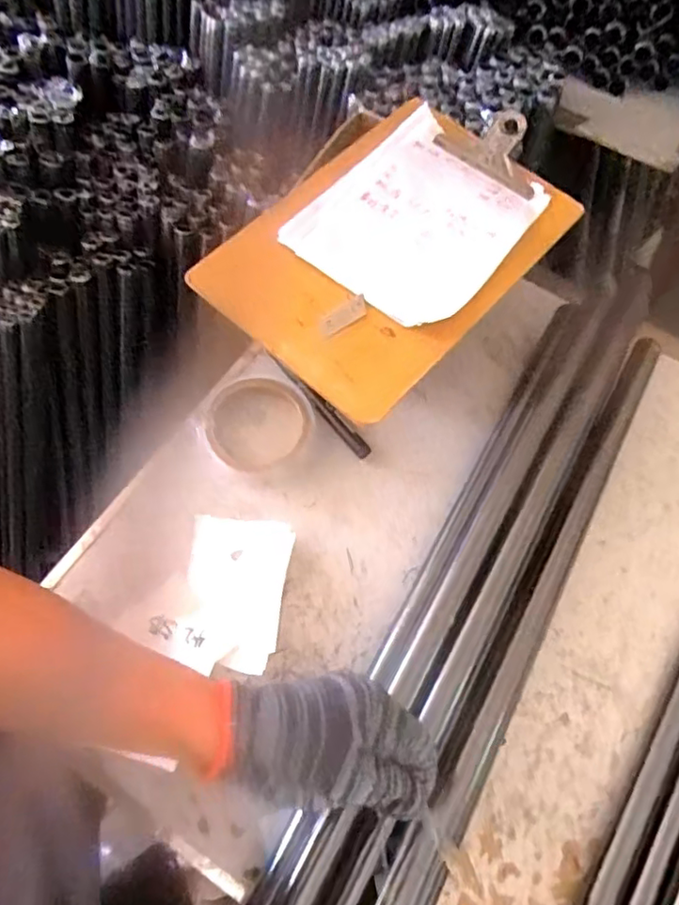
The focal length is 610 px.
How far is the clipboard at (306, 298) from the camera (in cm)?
49.6
